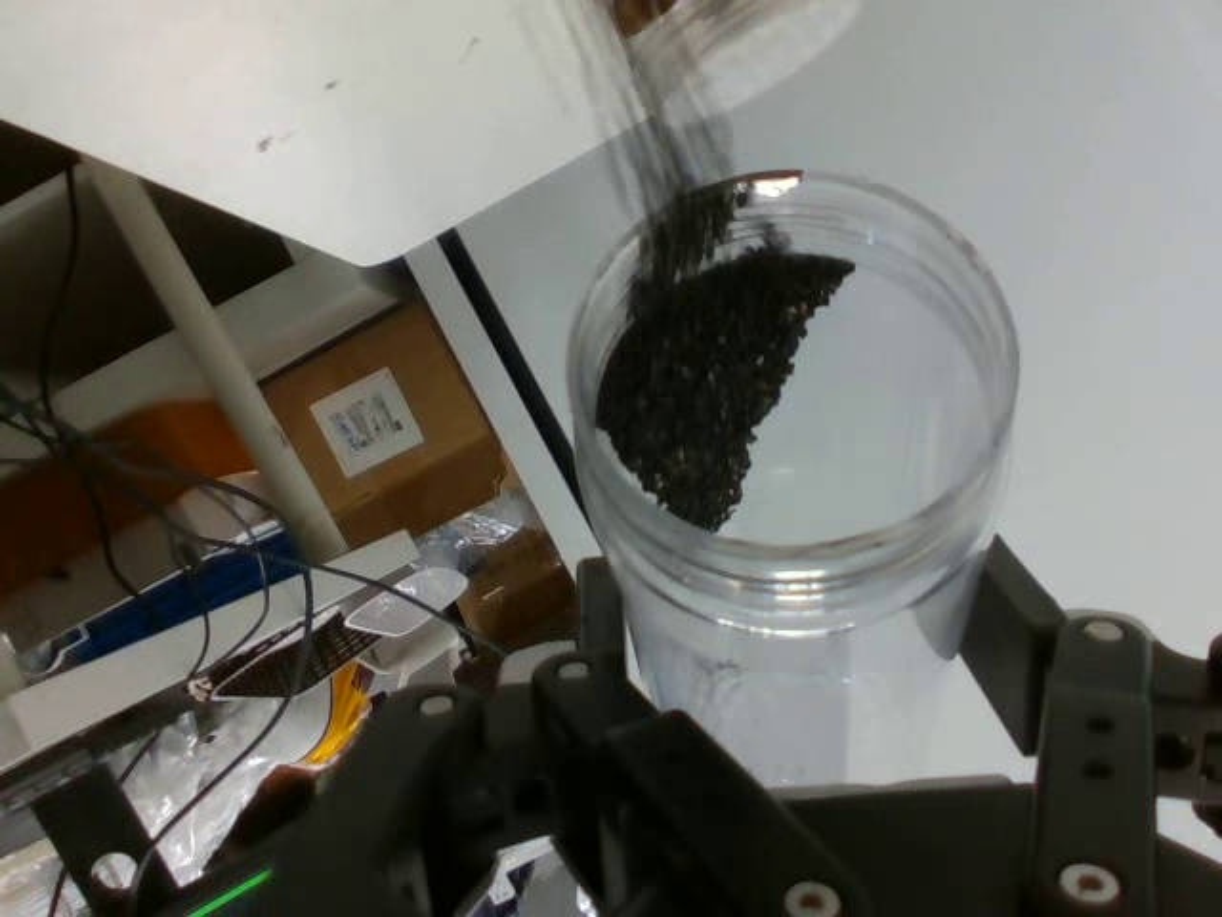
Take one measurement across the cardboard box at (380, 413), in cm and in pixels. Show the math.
Real size ≈ 24.0 cm
Edge pixels: (339, 340), (441, 522)
Apparent size = √((441 − 339)² + (522 − 340)²) = 209 px
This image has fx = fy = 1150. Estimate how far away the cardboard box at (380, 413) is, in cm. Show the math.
Depth = focal length × real size ÷ apparent size = 1150 × 24.0 ÷ 209 = 132.1 cm
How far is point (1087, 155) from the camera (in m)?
0.946
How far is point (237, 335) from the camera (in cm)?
118.7
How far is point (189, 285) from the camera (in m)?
1.121
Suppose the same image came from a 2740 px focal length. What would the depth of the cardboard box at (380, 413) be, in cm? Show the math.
Depth = focal length × real size ÷ apparent size = 2740 × 24.0 ÷ 209 = 314.6 cm
